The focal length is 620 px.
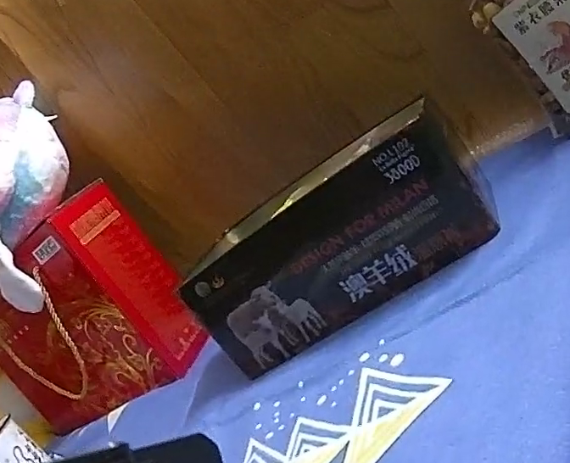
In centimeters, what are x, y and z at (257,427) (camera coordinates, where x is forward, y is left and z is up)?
(35.0, 1.7, -11.2)

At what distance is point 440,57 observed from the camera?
51.7 centimetres

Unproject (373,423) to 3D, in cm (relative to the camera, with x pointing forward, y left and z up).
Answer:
(27.2, -3.9, -8.6)

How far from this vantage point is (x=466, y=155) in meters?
0.392

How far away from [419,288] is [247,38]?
0.980 feet

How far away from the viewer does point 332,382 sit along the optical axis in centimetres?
33.0

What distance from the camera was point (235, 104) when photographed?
579 mm

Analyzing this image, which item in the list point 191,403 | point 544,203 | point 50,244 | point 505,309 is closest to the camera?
point 505,309

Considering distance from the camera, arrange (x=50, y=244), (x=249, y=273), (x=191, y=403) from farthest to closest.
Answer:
1. (x=50, y=244)
2. (x=191, y=403)
3. (x=249, y=273)

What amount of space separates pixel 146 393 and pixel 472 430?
0.404m

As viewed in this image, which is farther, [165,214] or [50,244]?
[165,214]

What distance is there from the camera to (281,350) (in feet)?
1.359

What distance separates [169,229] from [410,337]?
394mm

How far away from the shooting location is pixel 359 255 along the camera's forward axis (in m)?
0.378

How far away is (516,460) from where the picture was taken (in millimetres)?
188

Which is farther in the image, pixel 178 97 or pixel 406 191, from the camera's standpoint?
pixel 178 97

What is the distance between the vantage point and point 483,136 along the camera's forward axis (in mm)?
530

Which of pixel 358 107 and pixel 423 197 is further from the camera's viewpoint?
pixel 358 107

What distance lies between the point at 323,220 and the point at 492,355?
0.153 meters

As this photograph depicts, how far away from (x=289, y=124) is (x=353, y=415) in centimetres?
34.2

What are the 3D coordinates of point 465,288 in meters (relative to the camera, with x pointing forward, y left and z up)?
(0.320, -0.094, -0.029)

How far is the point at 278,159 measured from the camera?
595mm

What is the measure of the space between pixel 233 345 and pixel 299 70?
260 mm
